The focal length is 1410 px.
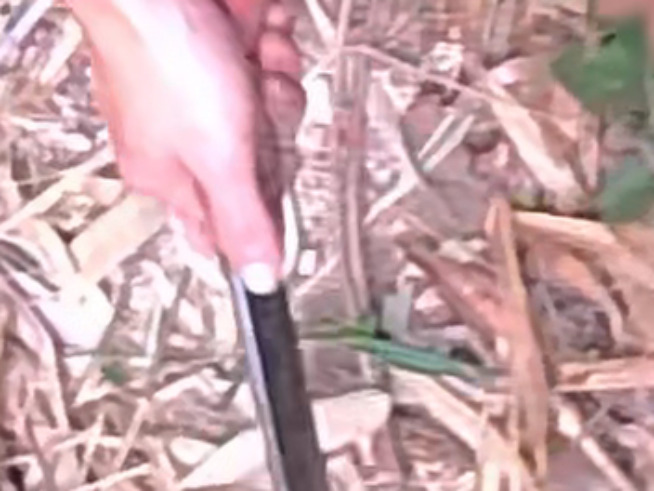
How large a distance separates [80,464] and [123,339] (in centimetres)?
10.5

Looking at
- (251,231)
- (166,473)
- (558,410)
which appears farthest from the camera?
(166,473)

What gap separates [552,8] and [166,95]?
24.99 inches

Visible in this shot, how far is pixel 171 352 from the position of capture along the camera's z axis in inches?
45.69

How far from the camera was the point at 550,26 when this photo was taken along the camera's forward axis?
108.6cm

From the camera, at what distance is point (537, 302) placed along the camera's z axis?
3.427 feet

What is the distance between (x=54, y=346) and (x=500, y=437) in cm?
38.0

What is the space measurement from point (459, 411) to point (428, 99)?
247 mm

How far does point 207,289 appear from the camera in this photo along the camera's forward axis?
1.157m

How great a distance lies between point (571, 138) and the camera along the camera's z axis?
1.062m

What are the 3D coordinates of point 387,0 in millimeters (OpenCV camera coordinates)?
(49, -198, 1142)

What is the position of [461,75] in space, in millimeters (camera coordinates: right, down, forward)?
(106, -133, 1101)

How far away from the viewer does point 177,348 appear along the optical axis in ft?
3.804

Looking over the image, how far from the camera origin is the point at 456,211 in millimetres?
1073

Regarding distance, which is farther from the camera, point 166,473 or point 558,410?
point 166,473

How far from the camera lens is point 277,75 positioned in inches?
21.43

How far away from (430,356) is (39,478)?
335 mm

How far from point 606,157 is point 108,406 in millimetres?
447

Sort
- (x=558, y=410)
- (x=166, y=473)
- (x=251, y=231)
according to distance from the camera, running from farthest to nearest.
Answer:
(x=166, y=473)
(x=558, y=410)
(x=251, y=231)

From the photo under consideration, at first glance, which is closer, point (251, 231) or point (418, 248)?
point (251, 231)

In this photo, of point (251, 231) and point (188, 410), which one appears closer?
point (251, 231)

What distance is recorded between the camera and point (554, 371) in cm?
101.3

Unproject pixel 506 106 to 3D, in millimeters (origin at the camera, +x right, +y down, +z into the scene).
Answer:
(138, -106, 1078)
